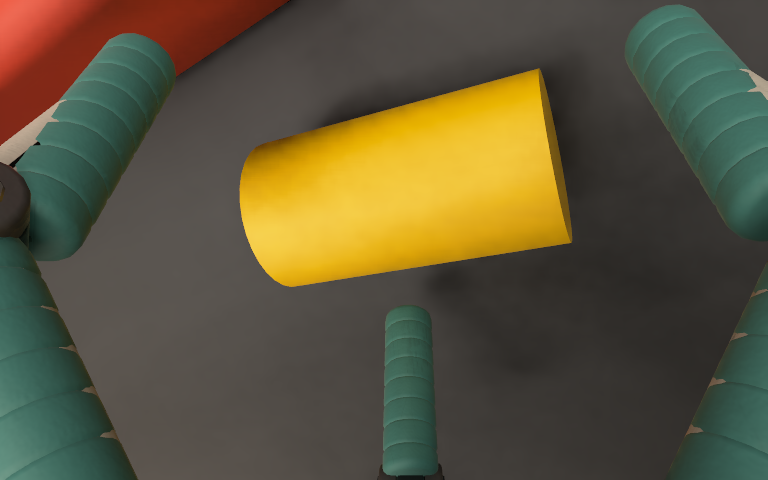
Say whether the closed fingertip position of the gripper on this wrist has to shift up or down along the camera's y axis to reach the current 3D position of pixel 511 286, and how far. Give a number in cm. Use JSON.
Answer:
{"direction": "down", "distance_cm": 3.2}

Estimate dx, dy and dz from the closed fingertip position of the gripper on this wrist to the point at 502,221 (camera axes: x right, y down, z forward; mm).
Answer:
(24, 13, 0)

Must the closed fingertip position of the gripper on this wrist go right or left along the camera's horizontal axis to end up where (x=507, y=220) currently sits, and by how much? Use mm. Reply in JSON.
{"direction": "right", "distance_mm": 25}

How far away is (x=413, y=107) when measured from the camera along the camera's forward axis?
0.140 metres

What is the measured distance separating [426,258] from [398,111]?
38mm

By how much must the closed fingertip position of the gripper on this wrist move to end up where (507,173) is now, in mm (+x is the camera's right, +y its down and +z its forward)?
(23, 2, -6)

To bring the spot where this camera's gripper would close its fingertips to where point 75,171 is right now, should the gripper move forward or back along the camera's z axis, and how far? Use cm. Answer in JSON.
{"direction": "back", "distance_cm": 4.9}

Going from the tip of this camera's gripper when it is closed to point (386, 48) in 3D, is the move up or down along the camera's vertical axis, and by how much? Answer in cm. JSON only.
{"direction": "up", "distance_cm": 4.0}

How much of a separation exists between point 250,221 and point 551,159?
0.078 metres

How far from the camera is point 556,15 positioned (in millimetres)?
149

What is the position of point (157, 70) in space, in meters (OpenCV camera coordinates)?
(-0.042, -0.031, 0.103)

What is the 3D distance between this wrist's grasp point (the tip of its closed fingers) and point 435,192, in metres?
0.010

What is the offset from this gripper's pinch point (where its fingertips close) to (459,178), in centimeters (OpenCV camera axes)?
(1.3, 0.3, -0.2)

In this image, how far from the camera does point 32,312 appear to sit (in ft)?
0.213

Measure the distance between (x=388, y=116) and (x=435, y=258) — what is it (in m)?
0.038

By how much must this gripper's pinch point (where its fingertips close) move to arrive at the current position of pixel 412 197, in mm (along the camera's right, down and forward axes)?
(3, 7, 3)

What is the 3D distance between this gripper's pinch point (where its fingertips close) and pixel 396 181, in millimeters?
5

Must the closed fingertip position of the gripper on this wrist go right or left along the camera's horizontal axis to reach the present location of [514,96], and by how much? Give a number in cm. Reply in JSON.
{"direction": "right", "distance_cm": 2.6}

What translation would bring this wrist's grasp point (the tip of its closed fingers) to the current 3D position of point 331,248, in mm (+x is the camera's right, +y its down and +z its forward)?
(-17, 19, 15)

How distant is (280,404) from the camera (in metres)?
0.225
